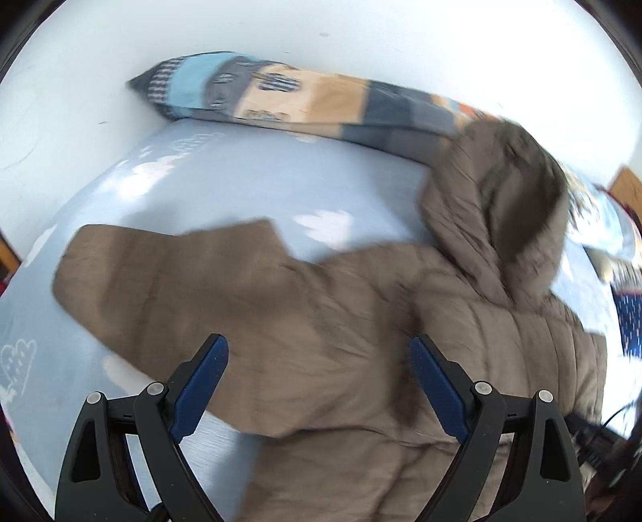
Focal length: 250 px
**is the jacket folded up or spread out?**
spread out

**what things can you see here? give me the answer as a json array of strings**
["brown quilted jacket", "light blue bed sheet", "long patchwork pillow", "white wall", "black gripper fingers with blue pads"]

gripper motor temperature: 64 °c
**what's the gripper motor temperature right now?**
64 °c

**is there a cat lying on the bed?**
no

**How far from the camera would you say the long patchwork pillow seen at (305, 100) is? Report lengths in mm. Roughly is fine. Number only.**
460

